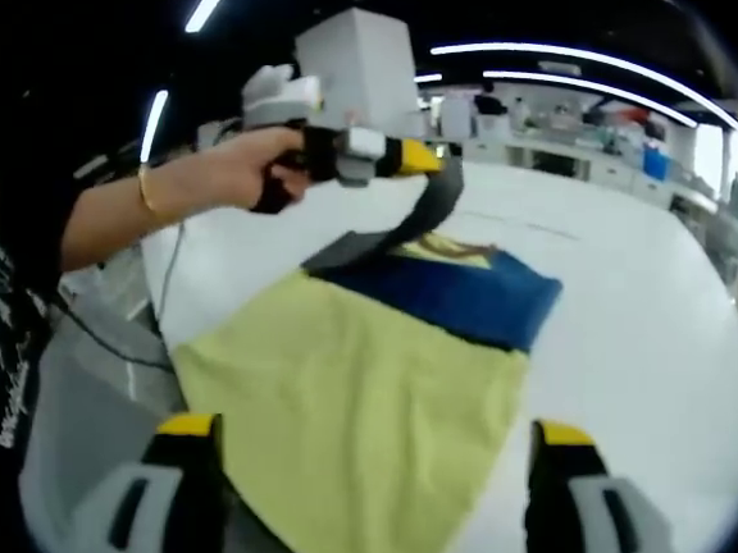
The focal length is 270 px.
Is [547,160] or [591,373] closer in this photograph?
[591,373]

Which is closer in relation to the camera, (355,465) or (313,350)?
(355,465)

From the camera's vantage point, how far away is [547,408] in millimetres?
163

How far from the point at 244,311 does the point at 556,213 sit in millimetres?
644

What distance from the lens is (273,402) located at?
0.22m

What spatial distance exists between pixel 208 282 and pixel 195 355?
0.688 feet

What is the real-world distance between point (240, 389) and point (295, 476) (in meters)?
0.12

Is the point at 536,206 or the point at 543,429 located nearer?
the point at 543,429

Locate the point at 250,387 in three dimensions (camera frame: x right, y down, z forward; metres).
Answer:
(-0.121, 0.111, 0.239)

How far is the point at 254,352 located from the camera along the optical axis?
27.9 centimetres

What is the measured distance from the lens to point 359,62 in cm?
222.1

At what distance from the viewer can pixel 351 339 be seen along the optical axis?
270 millimetres

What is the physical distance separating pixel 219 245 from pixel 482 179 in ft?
2.55

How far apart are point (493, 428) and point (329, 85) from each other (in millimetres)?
3409

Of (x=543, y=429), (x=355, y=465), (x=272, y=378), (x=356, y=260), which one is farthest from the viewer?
(x=356, y=260)

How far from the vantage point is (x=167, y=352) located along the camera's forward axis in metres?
0.31

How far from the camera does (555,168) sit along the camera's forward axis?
7.591 ft

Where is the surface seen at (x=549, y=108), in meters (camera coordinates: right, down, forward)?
(3.358, -3.255, 3.494)

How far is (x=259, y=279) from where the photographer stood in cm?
41.7

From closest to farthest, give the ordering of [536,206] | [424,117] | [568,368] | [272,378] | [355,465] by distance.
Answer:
[355,465], [568,368], [272,378], [536,206], [424,117]

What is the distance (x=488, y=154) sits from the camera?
2.01 metres

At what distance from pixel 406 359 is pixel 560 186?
0.82 metres

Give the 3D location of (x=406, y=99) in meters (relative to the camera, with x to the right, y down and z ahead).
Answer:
(0.455, -2.190, 2.771)
